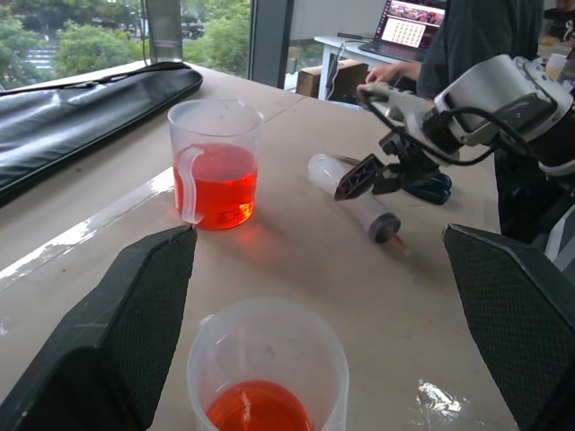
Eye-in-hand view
Measured from the camera, the closer of the person at (471,37) and the point at (287,199) is the point at (287,199).
The depth at the point at (462,183) is 497 millimetres.
The point at (28,208) has a depth from the camera of 311 millimetres.
The point at (37,150) is at a depth of 369 millimetres.
The distance from the camera to the point at (447,197) is 442 millimetres.
